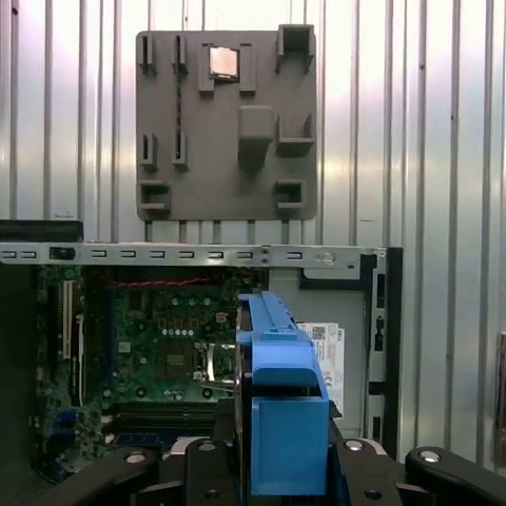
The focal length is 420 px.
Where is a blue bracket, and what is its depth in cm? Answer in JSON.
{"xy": [291, 405], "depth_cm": 11.1}
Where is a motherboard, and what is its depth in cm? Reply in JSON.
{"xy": [136, 350], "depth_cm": 47.4}
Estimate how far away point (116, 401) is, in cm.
47.3
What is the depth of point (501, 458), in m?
0.493
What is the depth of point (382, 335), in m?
0.324
